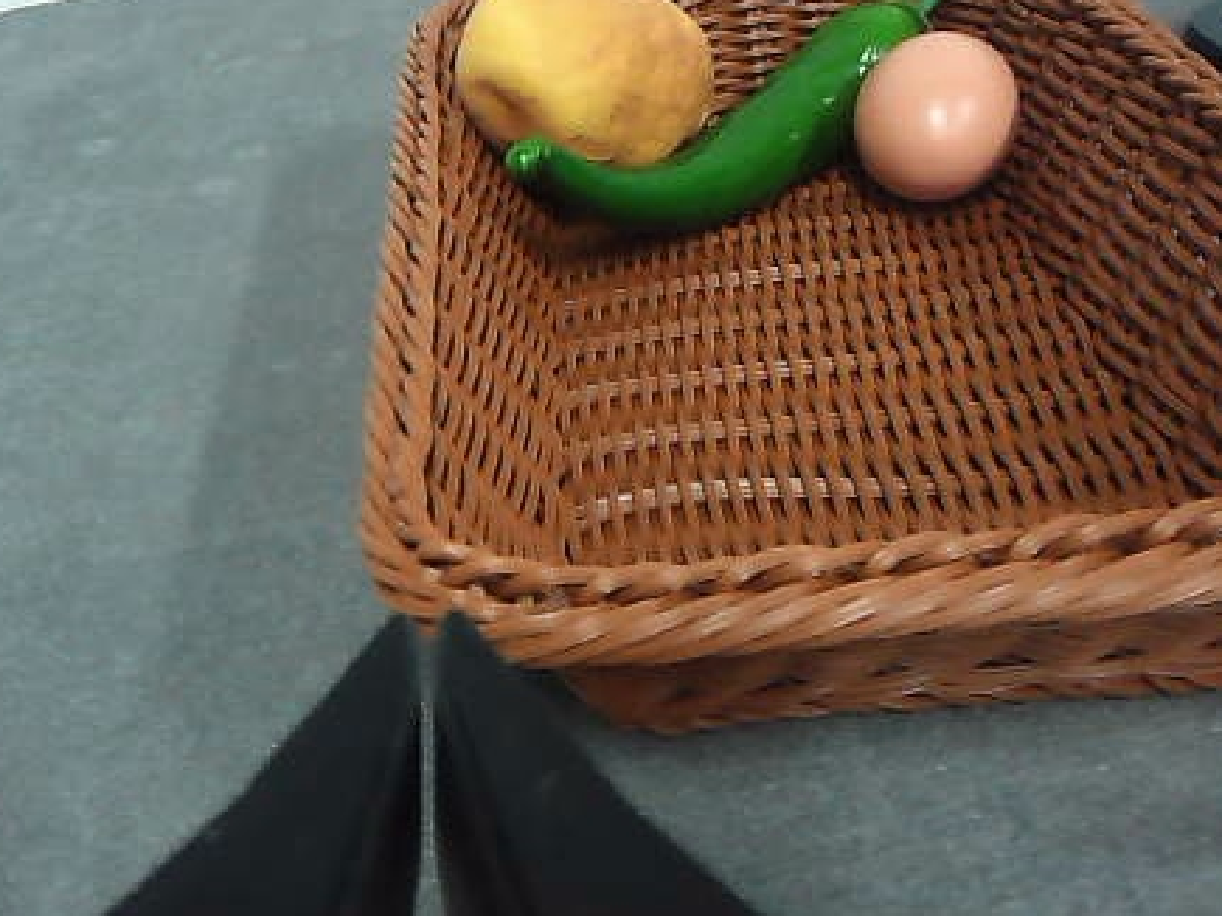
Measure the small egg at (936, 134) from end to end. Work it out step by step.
Real span ≈ 5.0 cm
Edge pixels: (936, 32), (936, 200)
Span in the image = 200 - 32 = 168 px
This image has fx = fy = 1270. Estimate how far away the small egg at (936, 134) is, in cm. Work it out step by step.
Depth = focal length · real span / span in the image = 1270 · 5.0 / 168 = 37.8 cm
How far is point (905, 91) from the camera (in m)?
0.35
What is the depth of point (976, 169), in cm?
34.4
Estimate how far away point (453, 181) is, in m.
0.33
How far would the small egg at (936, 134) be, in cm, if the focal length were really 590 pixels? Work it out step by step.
Depth = focal length · real span / span in the image = 590 · 5.0 / 168 = 17.6 cm
